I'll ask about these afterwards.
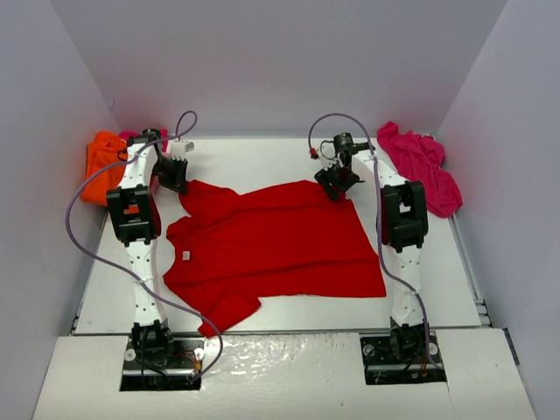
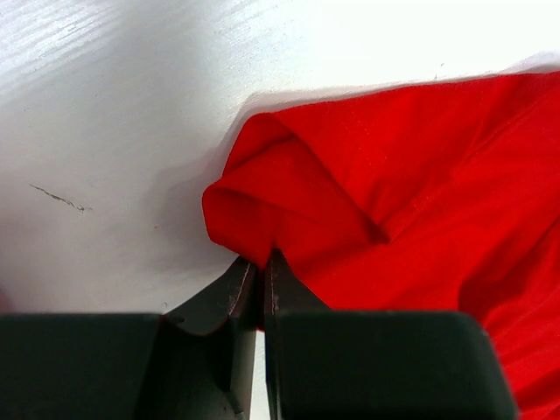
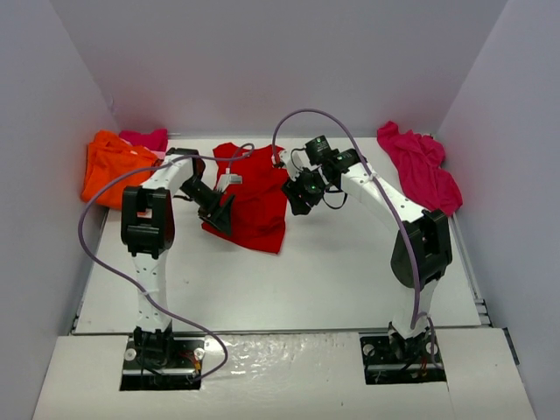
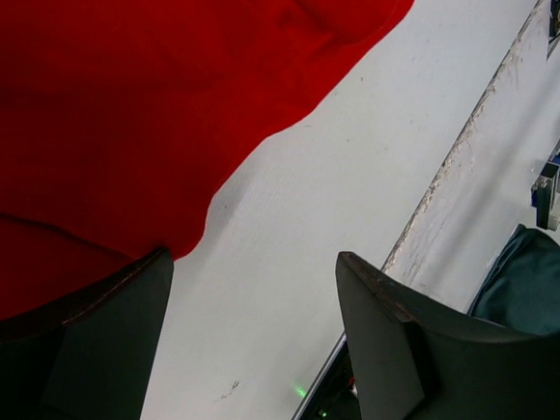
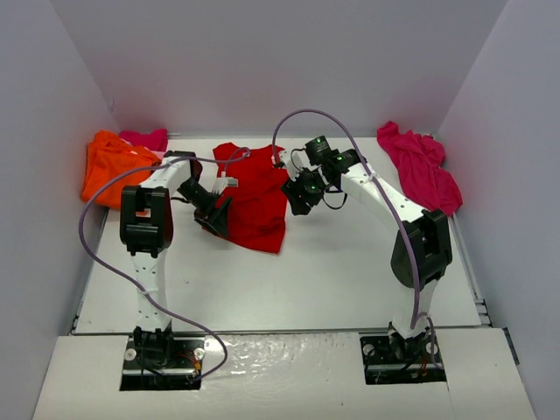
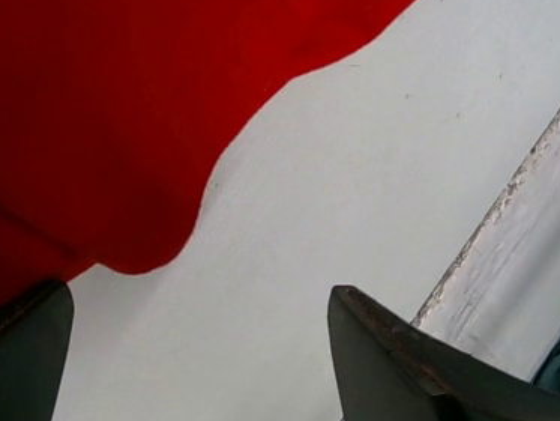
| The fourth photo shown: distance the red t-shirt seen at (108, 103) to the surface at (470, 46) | 32.4 centimeters. |
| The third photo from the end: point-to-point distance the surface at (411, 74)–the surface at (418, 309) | 23.7 centimeters. |
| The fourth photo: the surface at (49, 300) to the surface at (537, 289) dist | 121.4 centimeters. |
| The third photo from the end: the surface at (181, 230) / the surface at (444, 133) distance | 30.3 centimeters. |
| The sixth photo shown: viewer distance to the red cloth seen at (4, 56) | 9.9 centimeters. |
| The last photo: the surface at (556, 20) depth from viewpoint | 32.7 centimeters. |
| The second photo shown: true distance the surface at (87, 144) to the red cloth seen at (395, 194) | 11.8 centimeters. |
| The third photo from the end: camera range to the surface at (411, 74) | 28.0 centimeters. |
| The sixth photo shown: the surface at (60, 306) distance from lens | 13.7 centimeters. |
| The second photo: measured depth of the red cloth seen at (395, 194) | 14.5 centimeters. |
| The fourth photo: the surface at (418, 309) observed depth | 8.7 centimeters. |
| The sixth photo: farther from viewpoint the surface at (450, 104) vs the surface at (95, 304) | The surface at (450, 104). |
